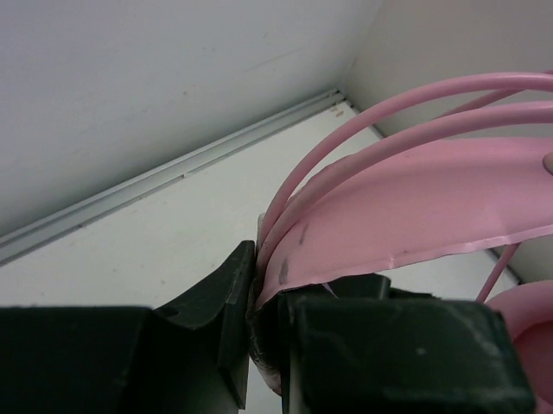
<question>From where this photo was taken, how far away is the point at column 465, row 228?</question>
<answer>About 87 millimeters</answer>
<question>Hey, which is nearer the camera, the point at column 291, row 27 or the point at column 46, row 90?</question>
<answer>The point at column 46, row 90</answer>
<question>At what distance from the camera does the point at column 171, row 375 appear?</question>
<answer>About 49 millimeters</answer>
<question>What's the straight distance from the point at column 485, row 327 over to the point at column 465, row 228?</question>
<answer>About 62 millimeters</answer>
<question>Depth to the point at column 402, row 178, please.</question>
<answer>About 102 millimeters</answer>
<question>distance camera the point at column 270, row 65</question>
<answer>About 692 millimeters</answer>
